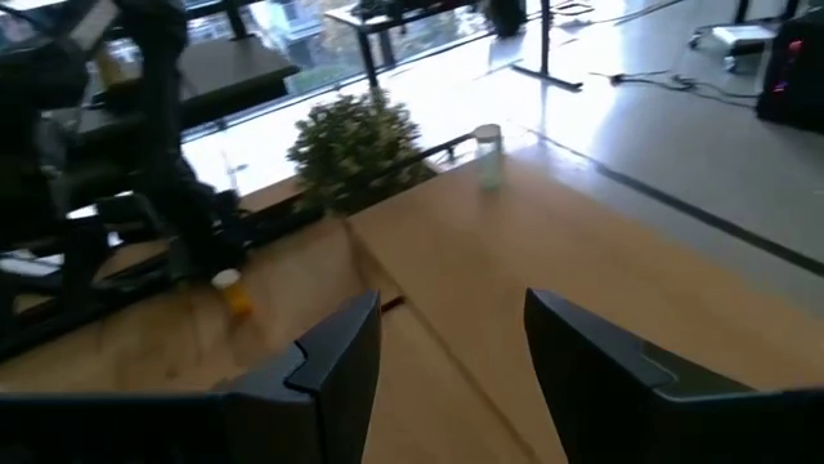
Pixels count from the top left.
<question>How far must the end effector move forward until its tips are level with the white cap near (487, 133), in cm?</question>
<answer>It's 30.7 cm.</answer>
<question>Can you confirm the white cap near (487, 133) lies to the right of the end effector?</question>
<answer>yes</answer>
